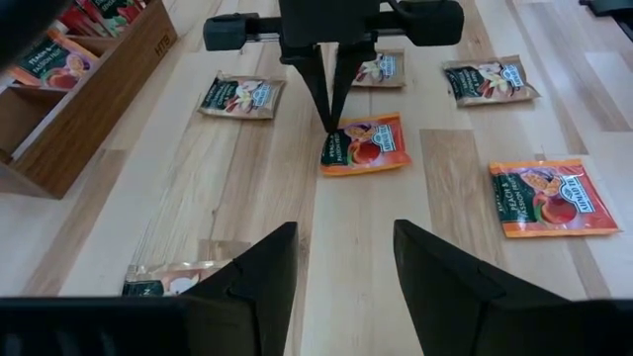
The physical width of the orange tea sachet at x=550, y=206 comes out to 7.5 cm.
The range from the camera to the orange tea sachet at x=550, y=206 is 23.1 cm.
